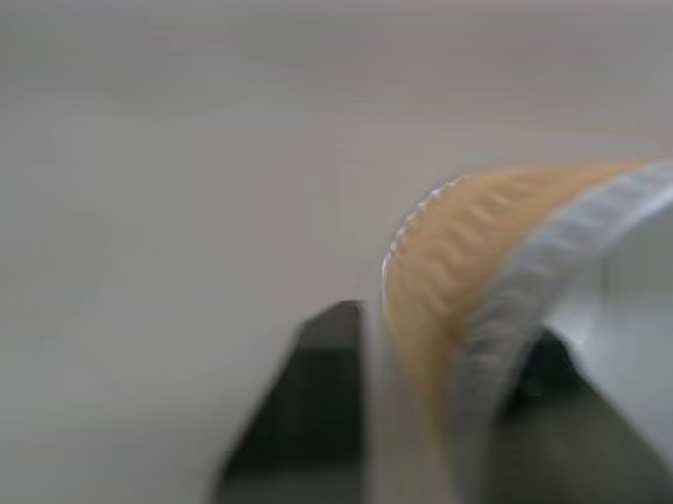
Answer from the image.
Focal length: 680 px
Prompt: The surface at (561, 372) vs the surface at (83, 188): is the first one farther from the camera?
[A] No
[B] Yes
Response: A

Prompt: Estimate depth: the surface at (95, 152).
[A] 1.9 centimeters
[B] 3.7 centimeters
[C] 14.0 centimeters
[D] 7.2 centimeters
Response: C

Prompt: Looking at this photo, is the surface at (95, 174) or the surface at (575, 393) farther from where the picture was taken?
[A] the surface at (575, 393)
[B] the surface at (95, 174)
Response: B

